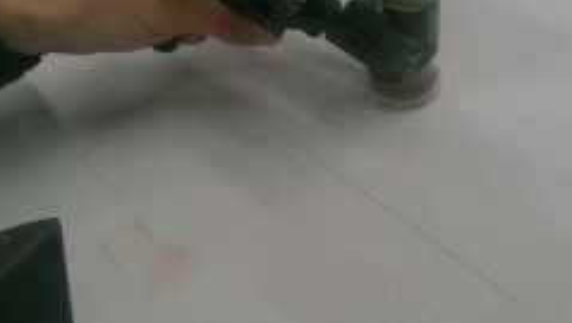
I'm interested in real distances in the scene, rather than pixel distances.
Question: Calculate the distance from the point at <84, 223> to the point at <233, 171>.
Answer: Roughly 8.5 centimeters.

Question: Give me the range from the camera to the point at <307, 17>.
Answer: 23.7 centimeters, roughly.

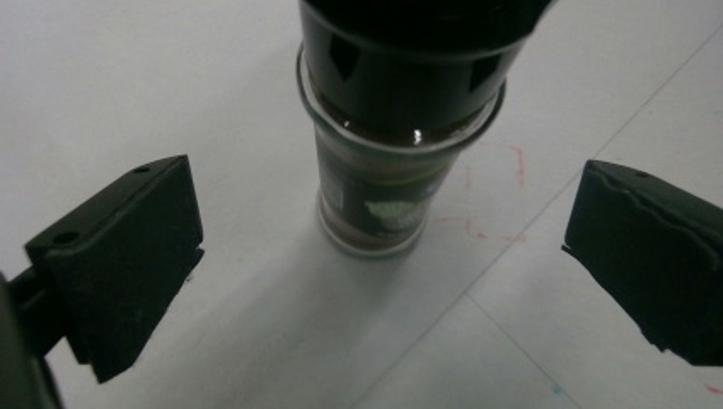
Question: Calculate the distance from the point at <411, 350> to the point at <62, 60>.
Answer: Roughly 19.6 centimeters.

Question: Give me the range from the camera to the point at <205, 33>.
Answer: 17.7 centimeters, roughly.

